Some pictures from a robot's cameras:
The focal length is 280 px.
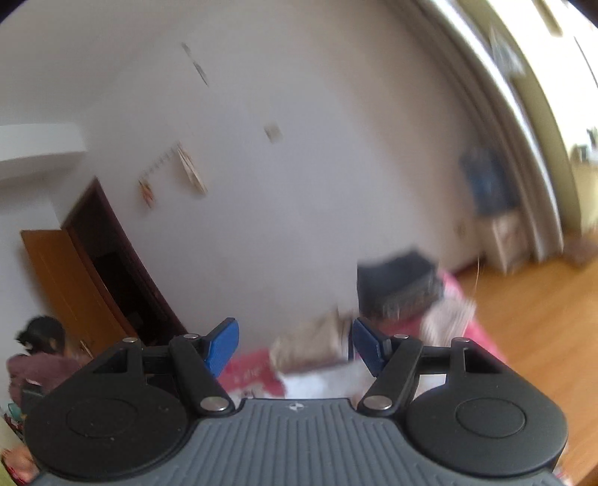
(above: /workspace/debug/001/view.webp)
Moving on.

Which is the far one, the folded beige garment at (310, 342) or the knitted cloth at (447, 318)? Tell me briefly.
The folded beige garment, by depth.
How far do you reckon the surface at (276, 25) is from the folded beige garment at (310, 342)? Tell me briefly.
Straight line: 5.9 ft.
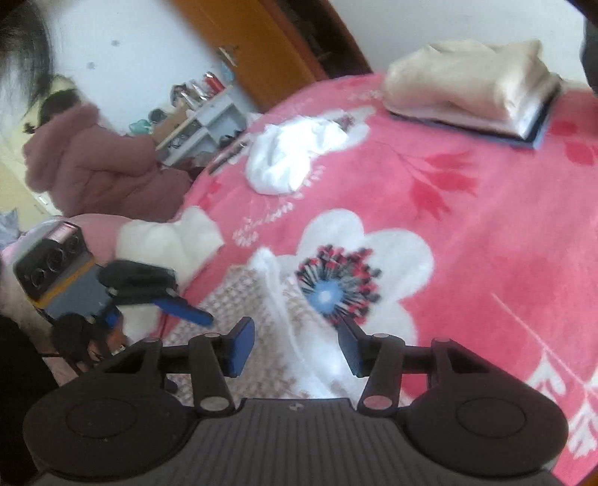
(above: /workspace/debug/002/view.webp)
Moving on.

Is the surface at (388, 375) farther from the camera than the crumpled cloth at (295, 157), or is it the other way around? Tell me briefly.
That's the crumpled cloth at (295, 157).
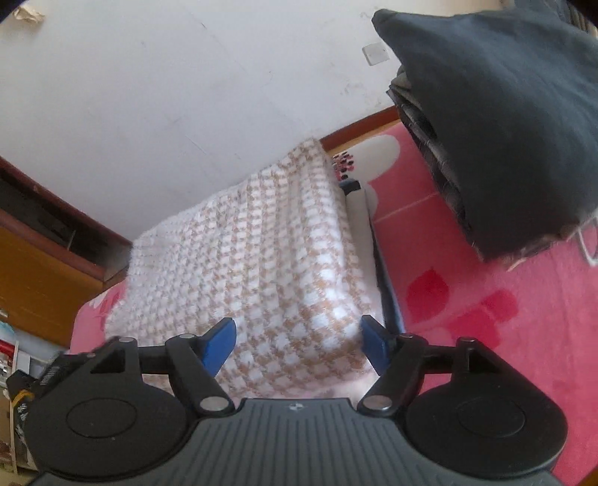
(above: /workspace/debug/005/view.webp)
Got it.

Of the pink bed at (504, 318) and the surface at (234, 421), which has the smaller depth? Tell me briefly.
It looks like the surface at (234, 421) is nearer.
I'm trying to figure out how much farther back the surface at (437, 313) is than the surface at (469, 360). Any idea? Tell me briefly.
It's 0.5 ft deeper.
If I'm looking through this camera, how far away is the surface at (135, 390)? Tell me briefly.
Estimated at 0.2 ft.
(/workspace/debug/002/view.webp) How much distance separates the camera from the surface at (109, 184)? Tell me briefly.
Close to 2.3 ft.
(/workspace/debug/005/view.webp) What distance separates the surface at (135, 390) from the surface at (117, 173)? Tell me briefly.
Close to 4.6 ft.
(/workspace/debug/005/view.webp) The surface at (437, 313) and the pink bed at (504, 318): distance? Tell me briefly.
It comes to 0.2 ft.
